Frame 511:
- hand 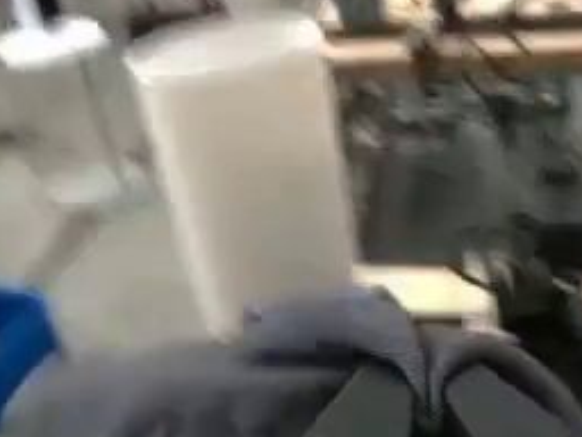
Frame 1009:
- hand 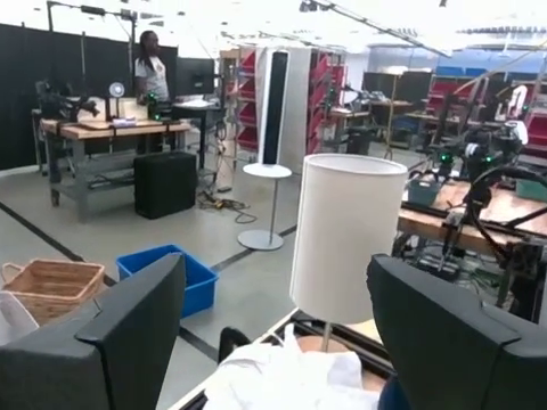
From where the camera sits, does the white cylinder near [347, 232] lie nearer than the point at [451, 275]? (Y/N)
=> Y
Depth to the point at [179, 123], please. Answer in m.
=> About 3.8 m from the camera.
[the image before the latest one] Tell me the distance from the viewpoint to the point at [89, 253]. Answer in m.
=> It's roughly 2.8 m from the lens.
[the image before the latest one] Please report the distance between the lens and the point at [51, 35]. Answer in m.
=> It's roughly 3.1 m from the lens.
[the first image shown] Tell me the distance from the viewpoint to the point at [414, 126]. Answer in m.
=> Roughly 2.9 m from the viewpoint.
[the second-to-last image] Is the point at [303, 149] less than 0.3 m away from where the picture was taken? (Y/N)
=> N
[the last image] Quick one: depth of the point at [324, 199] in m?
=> 0.5 m or so.
